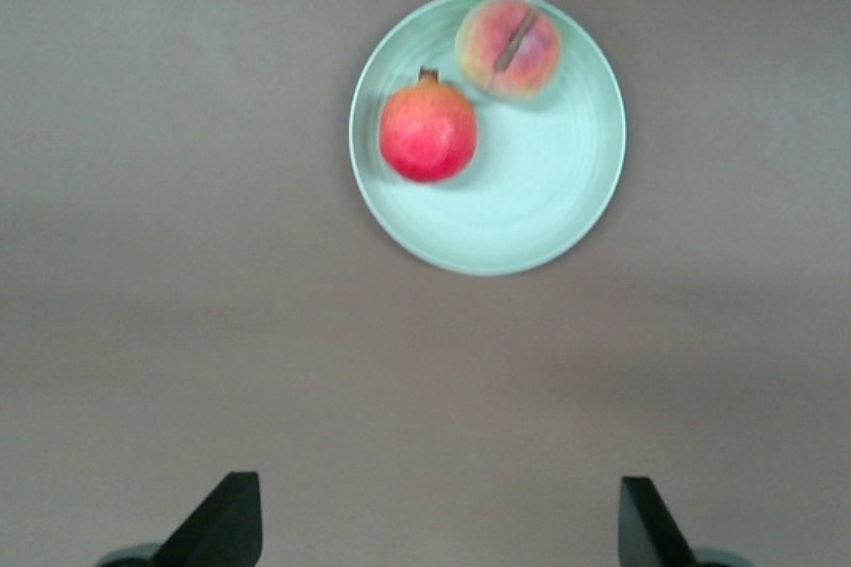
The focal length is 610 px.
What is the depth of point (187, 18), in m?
0.505
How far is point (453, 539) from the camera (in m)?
0.601
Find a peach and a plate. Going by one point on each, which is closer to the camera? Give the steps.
Peach: at (507, 45), depth: about 45.4 cm
Plate: at (539, 182), depth: about 53.1 cm
Comparison: 45.4 < 53.1
Closer to the camera: peach
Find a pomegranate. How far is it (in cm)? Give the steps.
Pixel: (427, 122)
Edge pixels: (392, 95), (463, 167)
Span in the image = sqrt((463 - 392)^2 + (167 - 95)^2) = 101 px
Physical span: about 7.6 cm
Distance = focal length * physical span / span in the image = 610 * 7.6 / 101 = 45.9 cm
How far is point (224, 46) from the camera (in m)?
0.510
